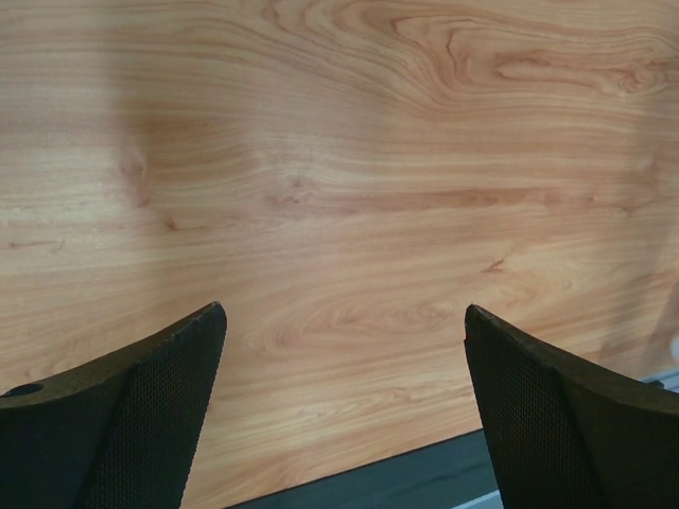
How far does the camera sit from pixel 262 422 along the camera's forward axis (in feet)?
1.07

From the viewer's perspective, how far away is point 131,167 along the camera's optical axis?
8.56 inches

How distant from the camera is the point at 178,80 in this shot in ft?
0.69

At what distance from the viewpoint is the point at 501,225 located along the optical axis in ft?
1.12

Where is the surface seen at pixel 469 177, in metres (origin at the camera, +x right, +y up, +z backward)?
(0.091, 0.059, -0.307)

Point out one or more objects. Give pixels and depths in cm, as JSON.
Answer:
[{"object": "black strip", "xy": [424, 478], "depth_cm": 44.4}]

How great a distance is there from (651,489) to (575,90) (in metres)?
0.33

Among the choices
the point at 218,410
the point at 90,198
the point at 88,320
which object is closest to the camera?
the point at 90,198

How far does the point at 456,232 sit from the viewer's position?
0.33 metres

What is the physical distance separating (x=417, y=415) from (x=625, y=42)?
0.36 m

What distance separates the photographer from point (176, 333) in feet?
0.36

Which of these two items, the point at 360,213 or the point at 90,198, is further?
the point at 360,213

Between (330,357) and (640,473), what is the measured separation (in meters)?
0.28

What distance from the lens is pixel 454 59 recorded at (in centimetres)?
26.4

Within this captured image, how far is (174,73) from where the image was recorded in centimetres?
20.8

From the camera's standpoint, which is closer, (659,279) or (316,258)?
(316,258)

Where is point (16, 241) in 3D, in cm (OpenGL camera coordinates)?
(-17.0, 0.8, -21.0)

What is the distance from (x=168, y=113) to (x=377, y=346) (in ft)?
0.75
